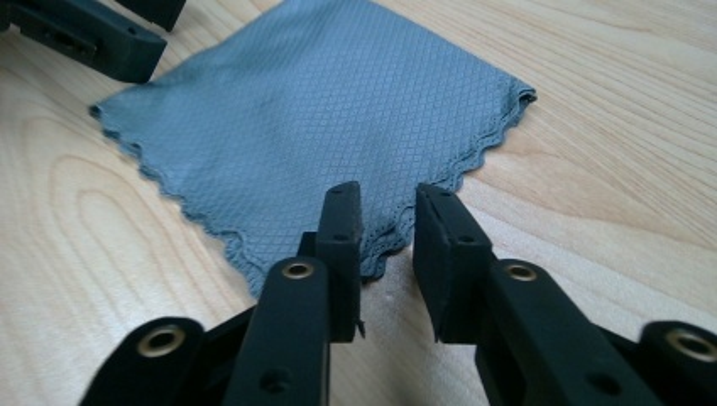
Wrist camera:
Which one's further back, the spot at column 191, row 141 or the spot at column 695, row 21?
spot at column 695, row 21
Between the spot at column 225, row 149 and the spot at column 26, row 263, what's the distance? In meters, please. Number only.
0.07
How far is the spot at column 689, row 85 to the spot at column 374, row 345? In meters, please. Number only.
0.17
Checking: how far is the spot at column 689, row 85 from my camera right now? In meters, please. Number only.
0.15
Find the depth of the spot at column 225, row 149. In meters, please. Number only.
0.14
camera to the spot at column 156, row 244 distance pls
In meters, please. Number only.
0.12
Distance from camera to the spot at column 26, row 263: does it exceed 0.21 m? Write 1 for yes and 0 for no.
0
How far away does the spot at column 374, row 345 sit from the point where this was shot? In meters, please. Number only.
0.10
